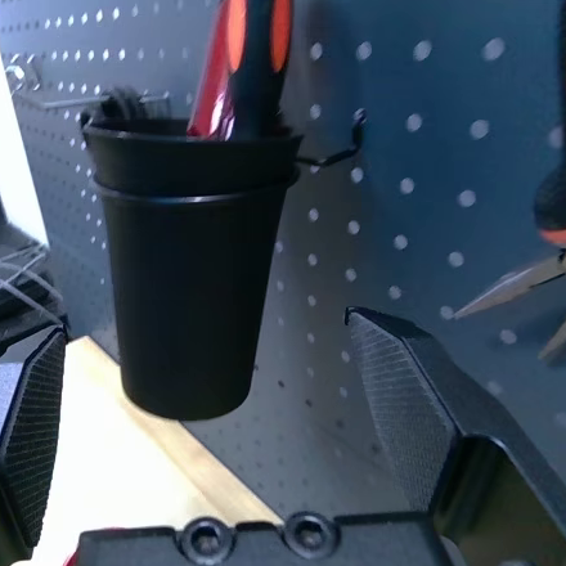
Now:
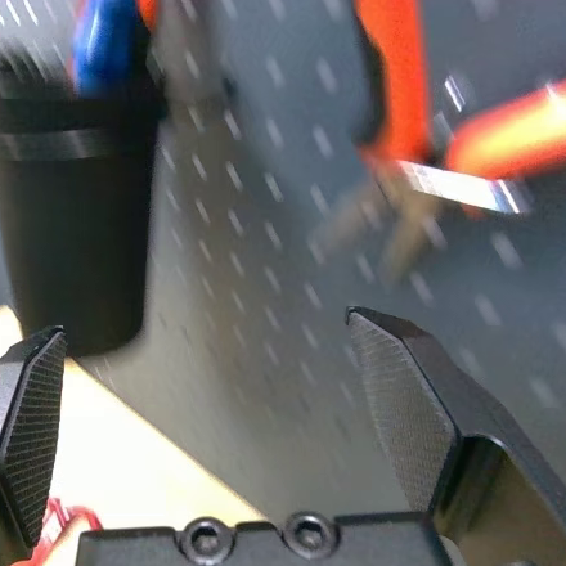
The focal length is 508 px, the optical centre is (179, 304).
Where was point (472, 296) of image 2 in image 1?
out of view
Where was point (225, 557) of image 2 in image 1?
on the gripper
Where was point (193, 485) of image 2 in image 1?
hidden
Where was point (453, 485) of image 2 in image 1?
on the gripper
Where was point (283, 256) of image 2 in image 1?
[407, 315]
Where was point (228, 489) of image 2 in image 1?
hidden
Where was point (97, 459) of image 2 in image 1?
[175, 505]
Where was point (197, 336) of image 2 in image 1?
[294, 388]
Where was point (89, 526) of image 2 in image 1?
out of view
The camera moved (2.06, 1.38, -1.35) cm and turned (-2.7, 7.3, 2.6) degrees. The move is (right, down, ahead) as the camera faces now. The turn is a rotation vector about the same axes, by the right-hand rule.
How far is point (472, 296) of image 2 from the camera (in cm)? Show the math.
Match in image 1: out of view, so can't triangulate
Depth by eye ~ 19.6 cm
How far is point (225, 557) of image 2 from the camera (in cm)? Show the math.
Match in image 1: it moves with the camera, so can't triangulate
Depth by eye ~ 6.0 cm
